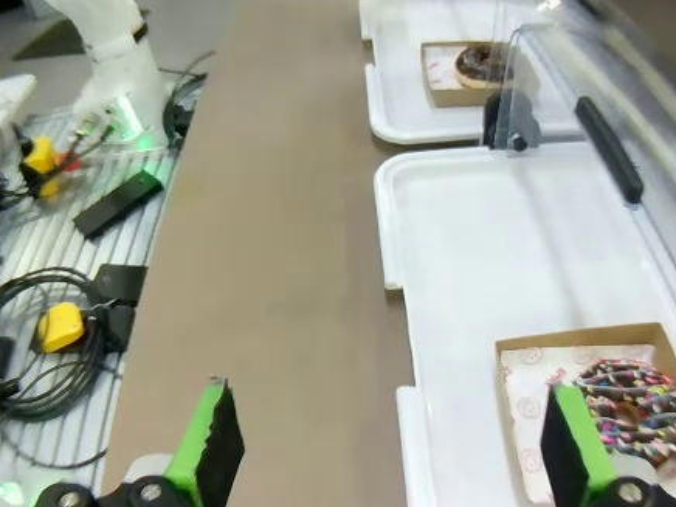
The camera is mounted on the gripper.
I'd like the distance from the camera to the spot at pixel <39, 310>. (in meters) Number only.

0.724

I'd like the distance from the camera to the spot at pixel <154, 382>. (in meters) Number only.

0.463

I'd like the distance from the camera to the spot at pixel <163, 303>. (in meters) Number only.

0.523

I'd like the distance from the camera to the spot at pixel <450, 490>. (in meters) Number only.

0.369

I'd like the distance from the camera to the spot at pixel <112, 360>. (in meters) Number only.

0.664

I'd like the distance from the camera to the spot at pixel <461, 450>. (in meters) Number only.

0.390

